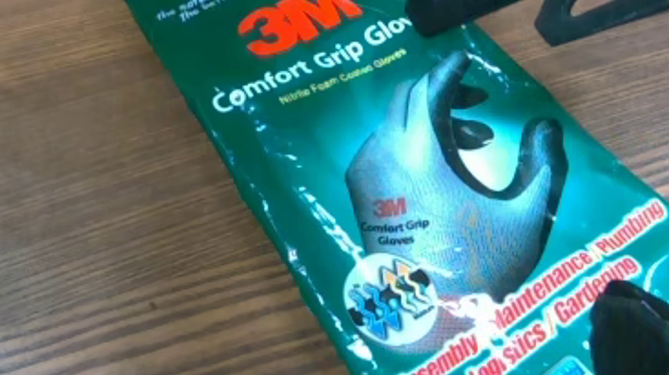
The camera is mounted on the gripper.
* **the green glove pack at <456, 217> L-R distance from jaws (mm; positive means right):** 61
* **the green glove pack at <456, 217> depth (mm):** 216
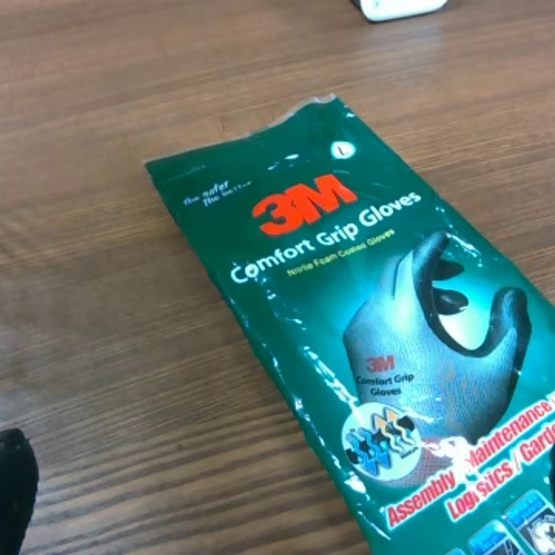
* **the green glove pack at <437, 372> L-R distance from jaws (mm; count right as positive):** 61
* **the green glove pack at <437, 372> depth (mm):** 216
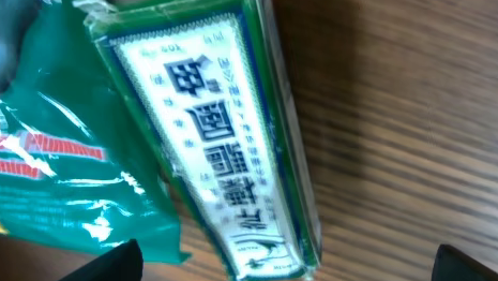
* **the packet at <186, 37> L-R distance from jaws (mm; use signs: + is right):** -19
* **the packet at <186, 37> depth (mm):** 68
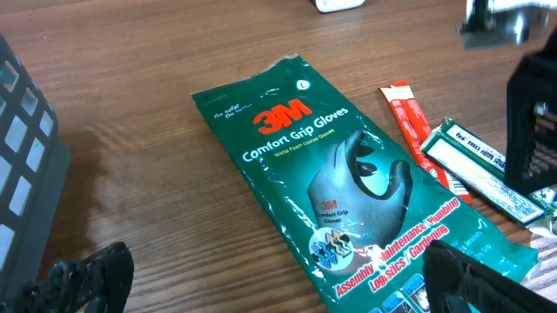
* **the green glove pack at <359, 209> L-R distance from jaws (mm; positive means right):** 61
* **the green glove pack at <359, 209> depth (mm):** 216
